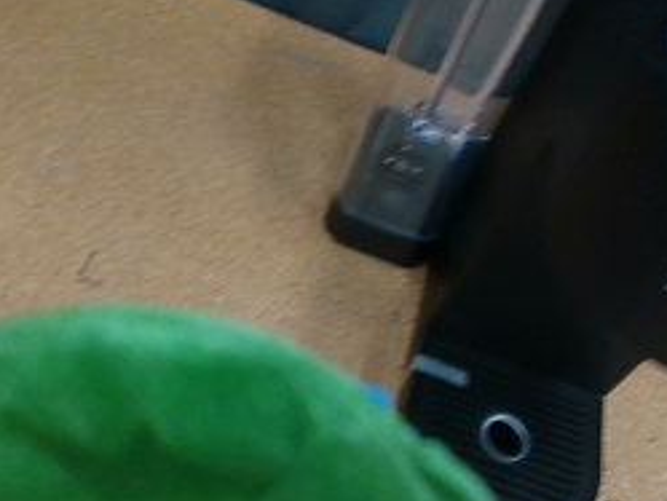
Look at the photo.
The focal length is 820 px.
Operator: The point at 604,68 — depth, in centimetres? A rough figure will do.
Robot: Depth: 33 centimetres.
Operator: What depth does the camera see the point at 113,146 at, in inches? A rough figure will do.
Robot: About 22 inches from the camera.
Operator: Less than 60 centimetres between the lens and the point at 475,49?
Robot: yes
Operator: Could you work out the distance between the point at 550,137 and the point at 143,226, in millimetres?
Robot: Looks like 264 millimetres.
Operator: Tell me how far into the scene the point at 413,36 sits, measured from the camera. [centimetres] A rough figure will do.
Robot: Roughly 42 centimetres.
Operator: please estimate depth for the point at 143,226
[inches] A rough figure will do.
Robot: Close to 20 inches.
